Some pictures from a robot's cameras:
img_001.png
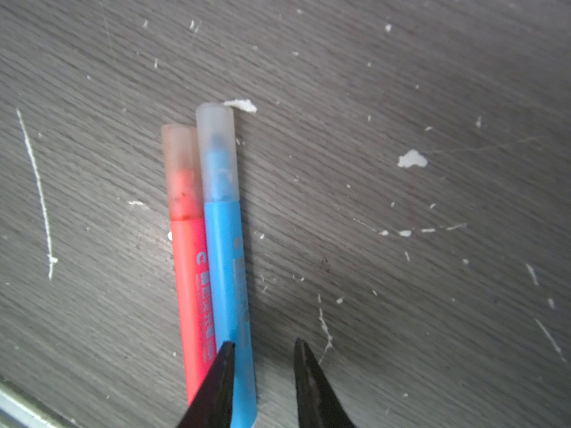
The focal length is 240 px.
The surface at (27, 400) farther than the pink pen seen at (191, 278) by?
2.3 cm
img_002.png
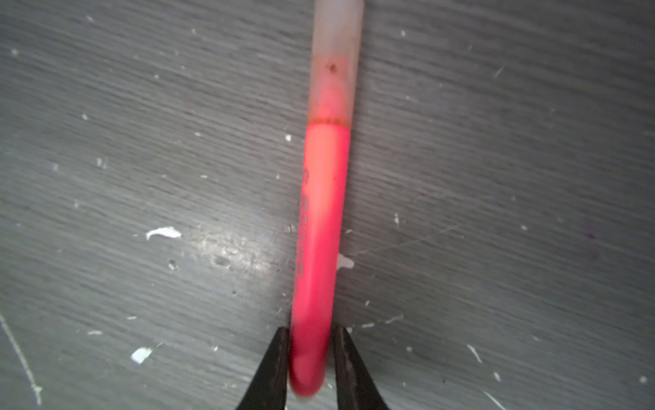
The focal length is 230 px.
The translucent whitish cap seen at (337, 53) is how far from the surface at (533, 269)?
10.1 cm
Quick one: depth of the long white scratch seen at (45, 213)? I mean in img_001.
11.0 cm
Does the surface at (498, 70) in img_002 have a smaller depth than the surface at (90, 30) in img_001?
Yes
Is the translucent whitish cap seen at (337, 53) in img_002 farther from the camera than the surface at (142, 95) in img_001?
No
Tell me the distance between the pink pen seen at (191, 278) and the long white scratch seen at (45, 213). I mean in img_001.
8.5 cm
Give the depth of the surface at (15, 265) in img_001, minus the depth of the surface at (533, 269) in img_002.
2.8 cm
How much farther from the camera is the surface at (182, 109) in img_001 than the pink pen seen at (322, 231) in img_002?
2.6 cm
